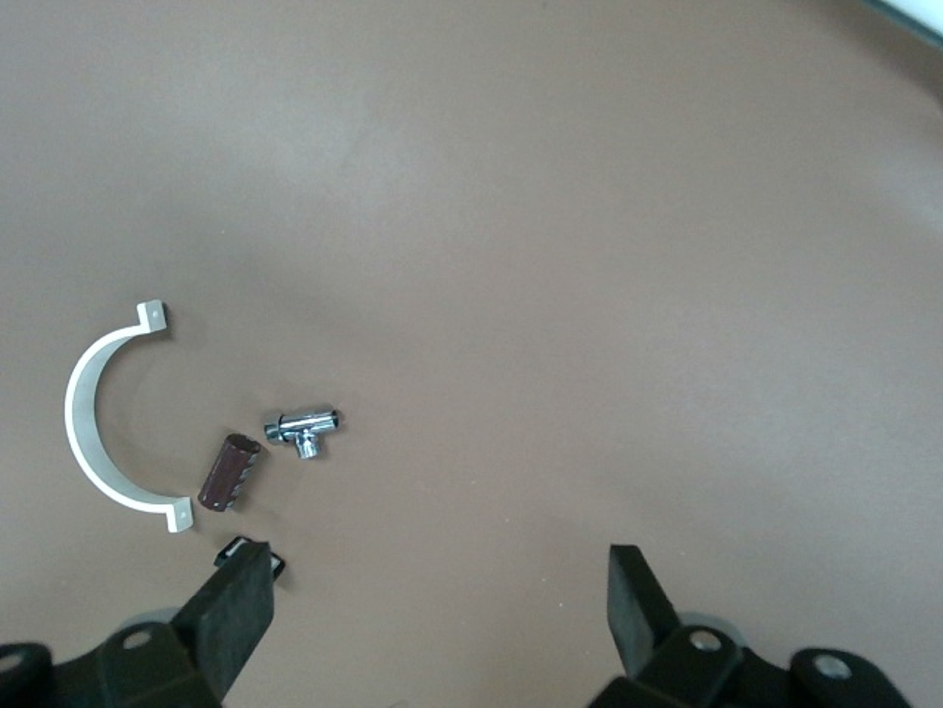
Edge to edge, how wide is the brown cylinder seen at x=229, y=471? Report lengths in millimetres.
30 mm
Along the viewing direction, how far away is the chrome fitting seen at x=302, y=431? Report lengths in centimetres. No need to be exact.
47 cm
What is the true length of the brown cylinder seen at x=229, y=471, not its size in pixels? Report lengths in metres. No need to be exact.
0.07 m
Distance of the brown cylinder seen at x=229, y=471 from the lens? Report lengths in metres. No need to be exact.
0.47 m
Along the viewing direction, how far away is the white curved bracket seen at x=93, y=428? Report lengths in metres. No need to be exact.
0.51 m
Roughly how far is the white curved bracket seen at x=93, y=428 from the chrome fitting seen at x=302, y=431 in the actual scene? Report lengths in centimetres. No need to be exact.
20 cm
